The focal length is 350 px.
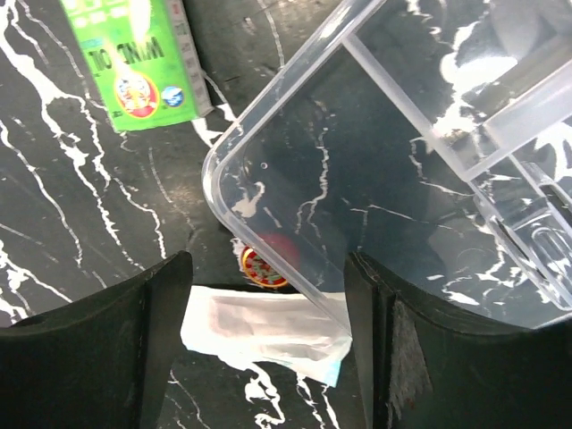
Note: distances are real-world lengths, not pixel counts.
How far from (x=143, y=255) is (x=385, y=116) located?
133 mm

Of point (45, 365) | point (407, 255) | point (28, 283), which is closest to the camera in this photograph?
point (45, 365)

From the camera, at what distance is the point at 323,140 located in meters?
0.131

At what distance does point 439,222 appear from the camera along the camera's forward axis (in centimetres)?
13.7

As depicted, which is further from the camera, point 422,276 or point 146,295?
point 422,276

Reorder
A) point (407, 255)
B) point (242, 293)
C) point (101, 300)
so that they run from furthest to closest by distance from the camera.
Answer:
point (242, 293)
point (407, 255)
point (101, 300)

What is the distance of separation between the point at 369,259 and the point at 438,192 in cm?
3.6

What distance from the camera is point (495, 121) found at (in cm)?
11.5

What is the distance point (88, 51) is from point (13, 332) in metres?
0.089

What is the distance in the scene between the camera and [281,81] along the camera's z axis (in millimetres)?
123

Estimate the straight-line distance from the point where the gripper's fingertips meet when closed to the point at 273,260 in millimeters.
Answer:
14

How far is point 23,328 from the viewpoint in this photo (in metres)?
0.067

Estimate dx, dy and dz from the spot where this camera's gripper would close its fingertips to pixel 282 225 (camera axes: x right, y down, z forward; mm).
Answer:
(6, -13, 3)

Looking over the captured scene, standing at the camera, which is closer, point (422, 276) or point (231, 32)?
point (231, 32)

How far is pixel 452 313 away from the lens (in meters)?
0.079

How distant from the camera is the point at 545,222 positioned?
128 mm

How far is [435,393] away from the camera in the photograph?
0.064 metres

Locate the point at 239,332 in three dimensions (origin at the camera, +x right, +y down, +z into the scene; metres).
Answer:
(-0.023, 0.056, 0.173)

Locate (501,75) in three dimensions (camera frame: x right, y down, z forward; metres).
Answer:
(0.067, -0.044, 0.108)

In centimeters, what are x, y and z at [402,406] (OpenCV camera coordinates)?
(2.7, 4.3, 8.0)

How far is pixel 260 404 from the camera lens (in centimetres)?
22.2

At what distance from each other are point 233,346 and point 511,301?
129mm

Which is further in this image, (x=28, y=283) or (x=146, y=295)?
(x=28, y=283)

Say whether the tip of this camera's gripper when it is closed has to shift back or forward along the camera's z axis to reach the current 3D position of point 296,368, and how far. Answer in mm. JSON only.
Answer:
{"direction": "forward", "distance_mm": 26}

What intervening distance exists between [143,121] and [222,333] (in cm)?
10.9

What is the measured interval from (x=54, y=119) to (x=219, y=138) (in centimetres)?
7.5

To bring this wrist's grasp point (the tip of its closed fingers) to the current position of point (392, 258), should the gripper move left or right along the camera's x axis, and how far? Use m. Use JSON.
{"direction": "right", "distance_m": 0.053}
